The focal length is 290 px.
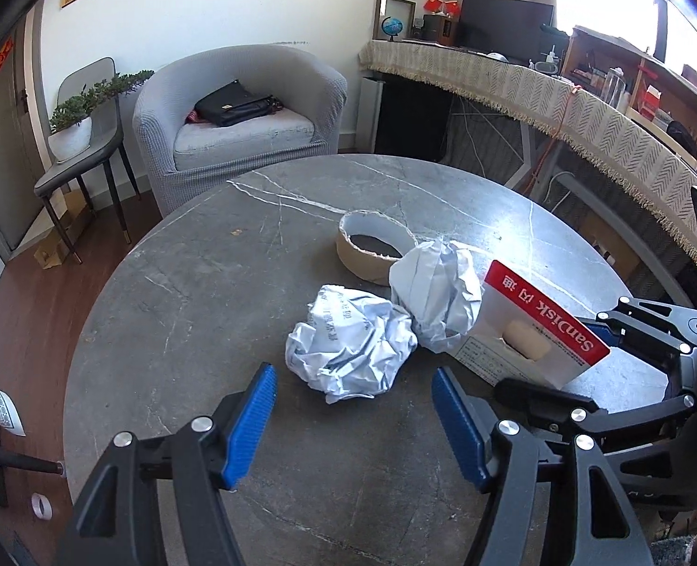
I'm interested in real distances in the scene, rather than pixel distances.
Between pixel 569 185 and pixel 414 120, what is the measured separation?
2.791 feet

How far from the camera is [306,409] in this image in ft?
0.389

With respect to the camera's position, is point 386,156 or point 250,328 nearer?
point 250,328

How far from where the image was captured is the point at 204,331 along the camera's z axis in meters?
0.141

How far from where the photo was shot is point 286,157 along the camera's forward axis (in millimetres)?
880

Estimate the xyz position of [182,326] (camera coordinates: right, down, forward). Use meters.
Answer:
(-0.094, 0.024, 0.141)

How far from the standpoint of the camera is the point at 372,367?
0.105 meters

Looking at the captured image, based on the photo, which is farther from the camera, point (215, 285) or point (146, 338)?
point (215, 285)

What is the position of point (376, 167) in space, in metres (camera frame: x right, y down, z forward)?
(0.029, -0.123, 0.287)

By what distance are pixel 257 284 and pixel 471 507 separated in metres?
0.165

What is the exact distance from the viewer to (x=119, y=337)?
0.130 metres

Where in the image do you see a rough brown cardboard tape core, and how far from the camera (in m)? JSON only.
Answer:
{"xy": [372, 254], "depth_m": 0.160}

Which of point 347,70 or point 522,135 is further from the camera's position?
point 347,70

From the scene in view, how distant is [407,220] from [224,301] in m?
0.149

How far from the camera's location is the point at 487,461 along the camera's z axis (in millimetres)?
60

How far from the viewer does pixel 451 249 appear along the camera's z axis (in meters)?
0.120

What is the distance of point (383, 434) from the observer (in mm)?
113

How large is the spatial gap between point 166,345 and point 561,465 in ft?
0.594
